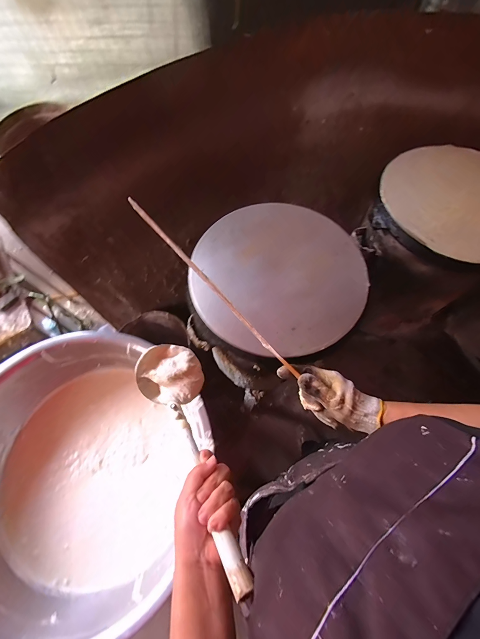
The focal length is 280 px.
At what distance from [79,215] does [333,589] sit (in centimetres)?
87.9

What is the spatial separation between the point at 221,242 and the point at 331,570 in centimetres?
58.4

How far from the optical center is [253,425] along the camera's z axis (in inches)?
48.87

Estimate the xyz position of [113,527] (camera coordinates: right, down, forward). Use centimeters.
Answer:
(-27.5, 45.3, 61.0)

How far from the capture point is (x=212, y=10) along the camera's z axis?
910 mm

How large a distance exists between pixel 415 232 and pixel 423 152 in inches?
10.60

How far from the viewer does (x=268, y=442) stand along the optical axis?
1199 millimetres

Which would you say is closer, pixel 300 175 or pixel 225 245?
pixel 225 245

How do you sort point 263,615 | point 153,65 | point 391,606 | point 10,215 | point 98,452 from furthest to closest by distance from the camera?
point 153,65 → point 98,452 → point 10,215 → point 263,615 → point 391,606

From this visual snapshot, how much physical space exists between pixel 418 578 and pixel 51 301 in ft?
4.738

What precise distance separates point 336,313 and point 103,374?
595 mm

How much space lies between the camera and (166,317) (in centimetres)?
116.3

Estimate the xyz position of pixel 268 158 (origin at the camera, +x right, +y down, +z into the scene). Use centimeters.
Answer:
(10.6, -58.9, 102.3)

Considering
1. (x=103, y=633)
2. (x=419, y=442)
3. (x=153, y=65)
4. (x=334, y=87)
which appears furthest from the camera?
(x=153, y=65)

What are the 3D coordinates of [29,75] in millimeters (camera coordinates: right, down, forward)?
(-855, -994, 1139)

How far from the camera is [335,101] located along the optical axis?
87.6 cm

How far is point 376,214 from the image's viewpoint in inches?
28.25

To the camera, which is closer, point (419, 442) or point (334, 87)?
point (419, 442)

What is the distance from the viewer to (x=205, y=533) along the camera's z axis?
0.992 ft

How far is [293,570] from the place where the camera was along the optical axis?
0.222m

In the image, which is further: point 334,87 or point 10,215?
point 334,87

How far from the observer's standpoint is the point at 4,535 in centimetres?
60.0

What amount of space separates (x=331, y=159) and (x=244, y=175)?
1.148ft
